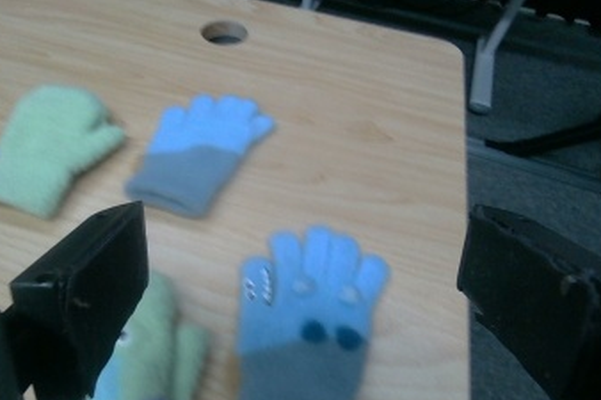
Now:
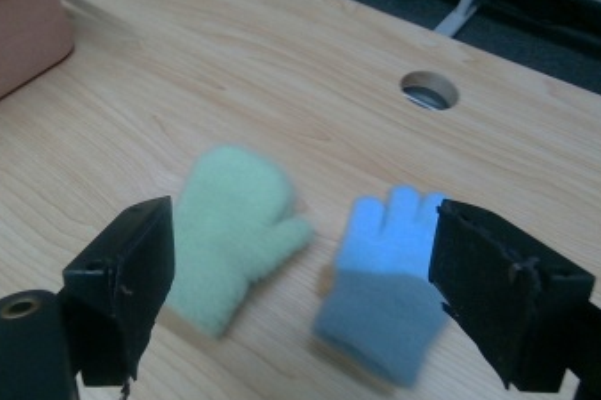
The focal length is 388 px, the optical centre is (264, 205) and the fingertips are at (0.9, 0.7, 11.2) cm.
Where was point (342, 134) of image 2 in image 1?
[153, 72]
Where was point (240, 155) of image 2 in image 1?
[58, 90]
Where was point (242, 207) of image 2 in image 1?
[62, 124]
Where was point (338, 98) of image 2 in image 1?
[149, 48]
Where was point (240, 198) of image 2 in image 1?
[58, 118]
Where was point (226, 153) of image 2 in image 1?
[45, 91]
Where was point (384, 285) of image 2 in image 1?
[182, 155]
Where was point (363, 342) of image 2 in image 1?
[162, 187]
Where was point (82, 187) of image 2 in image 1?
out of view
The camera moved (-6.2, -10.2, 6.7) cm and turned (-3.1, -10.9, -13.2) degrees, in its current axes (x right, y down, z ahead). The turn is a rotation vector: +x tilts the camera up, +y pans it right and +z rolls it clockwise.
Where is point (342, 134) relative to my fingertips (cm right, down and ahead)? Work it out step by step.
Match in image 1: (153, 72)
Lens distortion: small
Corrected for the turn = (153, 72) rotated by (3.1, 10.9, 13.2) degrees = (263, 39)
Disparity in y = 39 − 134 = -95 px
Pixels from centre = 39 − 205 = -166 px
Depth = (focal length × move down − pixels from centre × move ahead) ÷ disparity = (388 × (-10.2) − (-166) × 6.7) ÷ (-95) = (-3957.6 − (-1112.2)) ÷ (-95) = -2845.4 ÷ (-95) = 30.0 cm
Right of the camera = (x − centre x) × depth ÷ focal length = (342 − 264) × 30.0 ÷ 388 = 6.0 cm
Down from the camera = (y − centre y) × depth ÷ focal length = (134 − 205) × 30.0 ÷ 388 = -5.5 cm
From the fingertips = (right, down, depth) − fingertips = (6.0, -5.5, 30.0) − (0.9, 0.7, 11.2) = (5.1, -6.2, 18.8) cm
Between the fingers? no
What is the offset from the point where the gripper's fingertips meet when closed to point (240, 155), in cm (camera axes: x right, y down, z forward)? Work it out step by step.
Match in image 1: (58, 90)
Lens distortion: small
Corrected for the turn = (58, 90) rotated by (3.1, 10.9, 13.2) degrees = (173, 42)
Disparity in y = 42 − 155 = -113 px
Pixels from centre = 42 − 205 = -163 px
Depth = (focal length × move down − pixels from centre × move ahead) ÷ disparity = (388 × (-10.2) − (-163) × 6.7) ÷ (-113) = (-3957.6 − (-1092.1)) ÷ (-113) = -2865.5 ÷ (-113) = 25.4 cm
Right of the camera = (x − centre x) × depth ÷ focal length = (240 − 264) × 25.4 ÷ 388 = -1.6 cm
Down from the camera = (y − centre y) × depth ÷ focal length = (155 − 205) × 25.4 ÷ 388 = -3.3 cm
From the fingertips = (right, down, depth) − fingertips = (-1.6, -3.3, 25.4) − (0.9, 0.7, 11.2) = (-2.5, -4.0, 14.2) cm
Between the fingers? no
